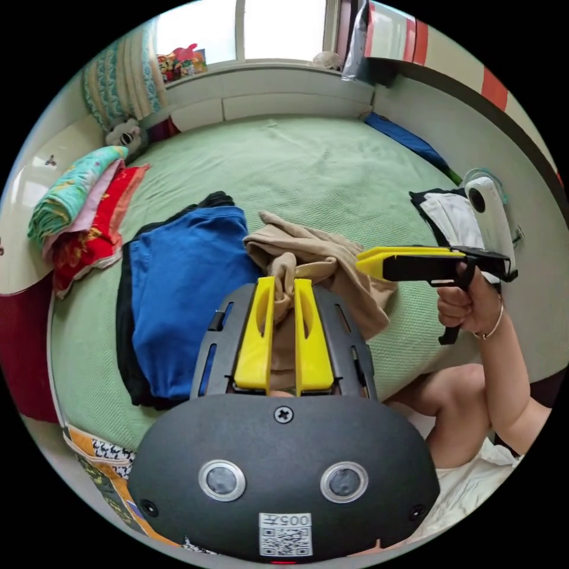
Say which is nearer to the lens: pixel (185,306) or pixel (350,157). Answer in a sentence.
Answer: In this photo, of pixel (185,306) and pixel (350,157), the one closer to the camera is pixel (185,306).
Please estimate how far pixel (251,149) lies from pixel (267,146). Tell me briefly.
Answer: Between pixel (251,149) and pixel (267,146), the distance is 7.2 cm.
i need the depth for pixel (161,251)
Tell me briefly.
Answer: Pixel (161,251) has a depth from the camera of 23.7 cm.
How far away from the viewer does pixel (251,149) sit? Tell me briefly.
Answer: The z-distance from the camera to pixel (251,149) is 52.6 cm.
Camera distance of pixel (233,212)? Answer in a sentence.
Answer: In this image, the depth of pixel (233,212) is roughly 26.4 cm.
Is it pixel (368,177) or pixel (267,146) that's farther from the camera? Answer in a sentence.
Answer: Comparing how far pixel (368,177) and pixel (267,146) are from the camera, the farther is pixel (267,146).
